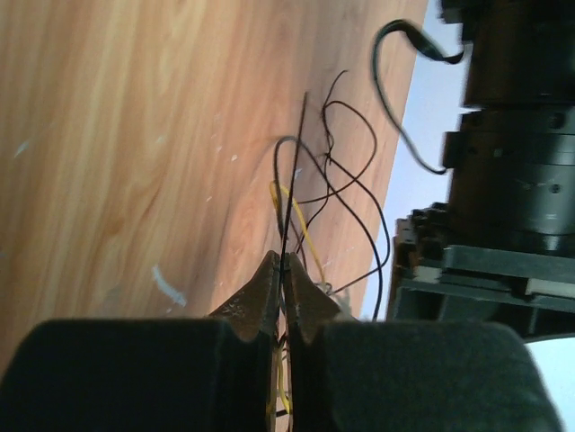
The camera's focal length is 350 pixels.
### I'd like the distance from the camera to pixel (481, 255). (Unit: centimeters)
14.0 cm

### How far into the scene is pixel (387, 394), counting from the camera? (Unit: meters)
0.030 m

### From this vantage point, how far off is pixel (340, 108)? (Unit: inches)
13.0 in

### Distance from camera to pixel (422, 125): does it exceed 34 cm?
yes

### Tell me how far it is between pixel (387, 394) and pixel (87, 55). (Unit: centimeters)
11.7 cm

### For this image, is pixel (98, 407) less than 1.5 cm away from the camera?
no

